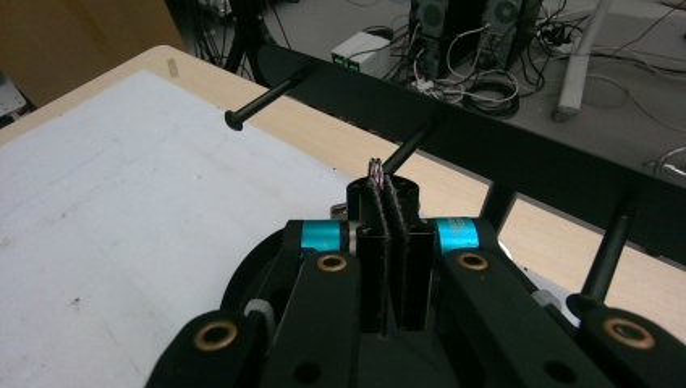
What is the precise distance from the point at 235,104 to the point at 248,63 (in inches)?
45.10

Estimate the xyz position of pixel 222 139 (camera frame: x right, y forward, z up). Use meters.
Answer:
(-0.143, 0.420, 0.064)

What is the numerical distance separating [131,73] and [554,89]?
148.4cm

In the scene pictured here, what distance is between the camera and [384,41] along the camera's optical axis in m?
1.519

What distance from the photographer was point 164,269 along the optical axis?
316mm

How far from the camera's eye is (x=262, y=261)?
296 mm

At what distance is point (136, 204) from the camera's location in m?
0.369

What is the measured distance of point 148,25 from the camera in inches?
66.84

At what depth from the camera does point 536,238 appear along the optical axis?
32.1 centimetres

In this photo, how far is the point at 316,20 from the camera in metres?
2.107

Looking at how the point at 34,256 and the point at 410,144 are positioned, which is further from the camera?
the point at 34,256

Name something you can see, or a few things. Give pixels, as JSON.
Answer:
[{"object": "rack peg", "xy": [411, 146]}]

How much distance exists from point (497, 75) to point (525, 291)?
1646mm

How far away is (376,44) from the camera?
4.967ft

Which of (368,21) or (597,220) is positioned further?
(368,21)

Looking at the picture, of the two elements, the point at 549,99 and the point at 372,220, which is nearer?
the point at 372,220

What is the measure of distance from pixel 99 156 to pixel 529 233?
0.487 meters

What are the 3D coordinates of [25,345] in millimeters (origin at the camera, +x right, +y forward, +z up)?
(-258, 284, -123)
